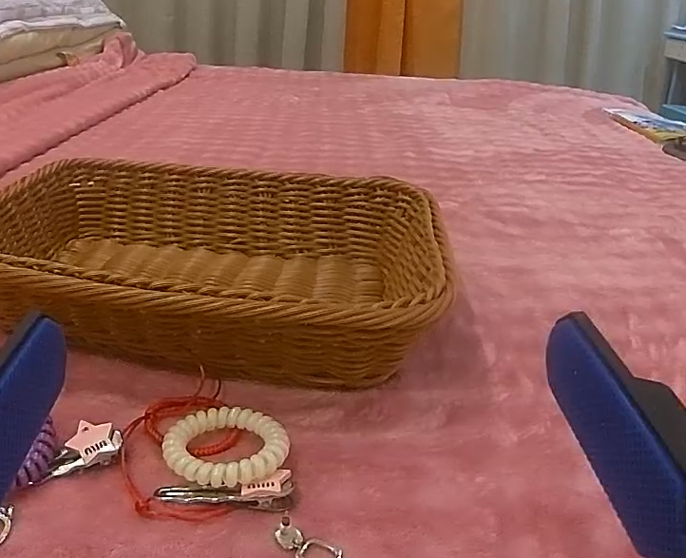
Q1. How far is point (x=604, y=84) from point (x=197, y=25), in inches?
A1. Roughly 60.5 in.

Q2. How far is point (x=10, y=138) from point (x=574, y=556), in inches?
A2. Roughly 27.6 in.

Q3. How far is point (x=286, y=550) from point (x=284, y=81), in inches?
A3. Roughly 45.0 in.

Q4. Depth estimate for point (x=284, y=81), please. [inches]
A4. Roughly 47.7 in.

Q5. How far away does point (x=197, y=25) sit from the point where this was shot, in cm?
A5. Roughly 188.9 cm.

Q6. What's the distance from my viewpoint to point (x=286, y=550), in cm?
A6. Roughly 20.4 cm.

